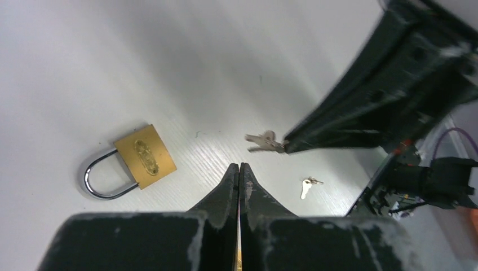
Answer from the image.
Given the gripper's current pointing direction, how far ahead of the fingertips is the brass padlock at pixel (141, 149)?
Looking down the gripper's axis, the fingertips are behind the brass padlock at pixel (141, 149) by 3.8in.
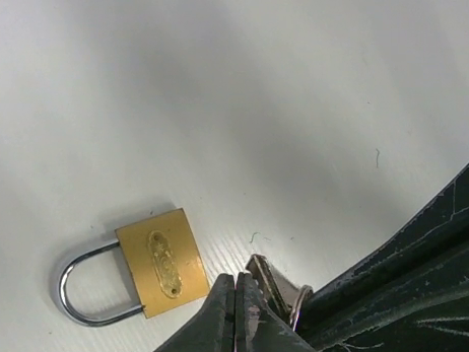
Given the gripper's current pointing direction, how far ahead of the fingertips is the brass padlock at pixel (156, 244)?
Looking down the gripper's axis, the fingertips are behind the brass padlock at pixel (156, 244) by 4.1in.
